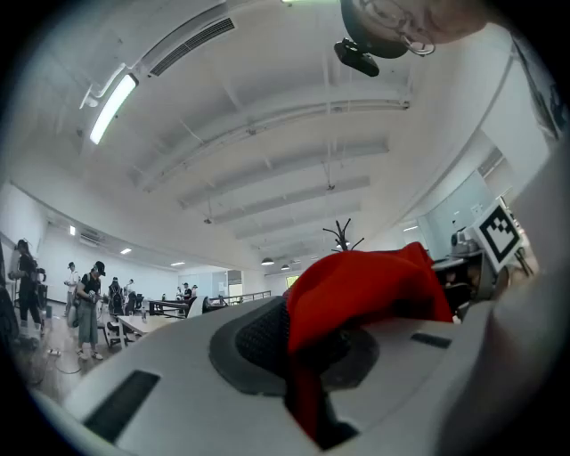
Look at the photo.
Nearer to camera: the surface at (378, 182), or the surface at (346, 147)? The surface at (346, 147).
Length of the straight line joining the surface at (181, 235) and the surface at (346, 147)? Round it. Around 489 centimeters.
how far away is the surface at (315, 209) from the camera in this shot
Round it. Around 508 centimeters.
